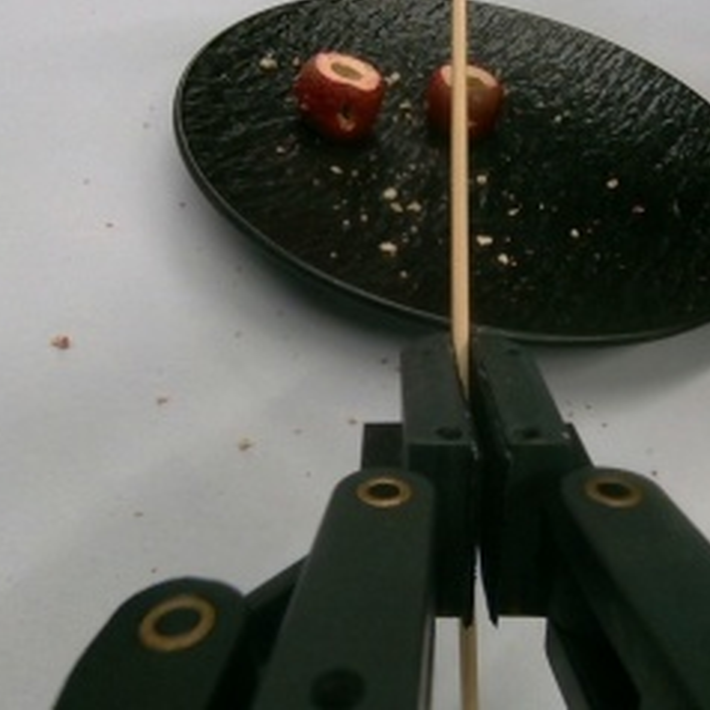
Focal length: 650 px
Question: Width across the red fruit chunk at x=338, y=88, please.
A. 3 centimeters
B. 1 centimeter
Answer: A. 3 centimeters

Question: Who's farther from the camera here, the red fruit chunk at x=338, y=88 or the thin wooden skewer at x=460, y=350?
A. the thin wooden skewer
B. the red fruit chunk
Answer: B. the red fruit chunk

